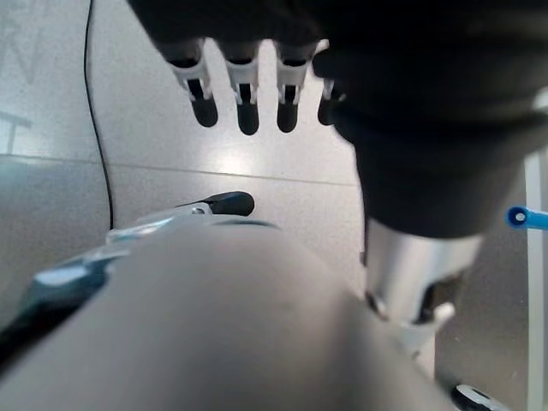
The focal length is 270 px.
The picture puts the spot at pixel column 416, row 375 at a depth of 13.0 cm.
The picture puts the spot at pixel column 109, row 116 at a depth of 61.6 cm.
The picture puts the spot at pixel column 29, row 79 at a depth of 59.3 cm.
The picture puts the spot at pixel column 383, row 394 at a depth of 11.5 cm.
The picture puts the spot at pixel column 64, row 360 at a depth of 13.2 cm.
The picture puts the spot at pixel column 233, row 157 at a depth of 65.6 cm.
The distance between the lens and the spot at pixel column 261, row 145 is 67.1 cm.
